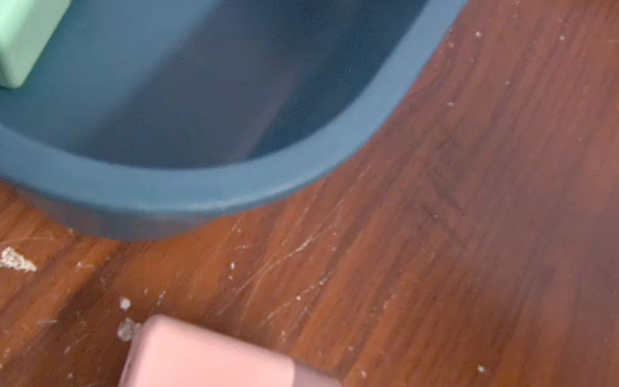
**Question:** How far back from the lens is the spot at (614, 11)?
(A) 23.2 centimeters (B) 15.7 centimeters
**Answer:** (A)

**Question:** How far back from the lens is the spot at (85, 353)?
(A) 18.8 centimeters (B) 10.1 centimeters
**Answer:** (B)

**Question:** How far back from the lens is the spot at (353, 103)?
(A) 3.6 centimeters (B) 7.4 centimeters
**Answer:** (B)

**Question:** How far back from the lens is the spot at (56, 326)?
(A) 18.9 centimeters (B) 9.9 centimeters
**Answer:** (B)

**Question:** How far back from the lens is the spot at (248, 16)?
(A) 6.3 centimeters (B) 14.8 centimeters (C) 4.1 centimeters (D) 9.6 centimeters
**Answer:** (B)

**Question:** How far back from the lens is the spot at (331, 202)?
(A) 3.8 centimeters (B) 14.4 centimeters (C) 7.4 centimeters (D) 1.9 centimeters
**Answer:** (B)

